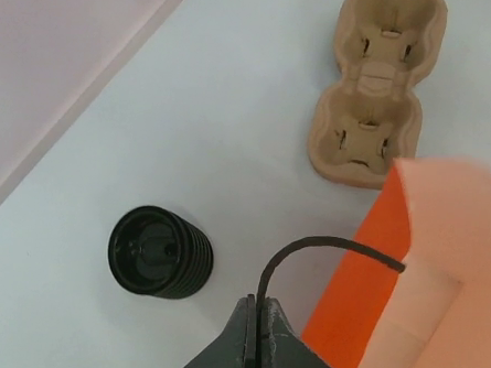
- the small black ribbed cup grasp width: 4.4 in.
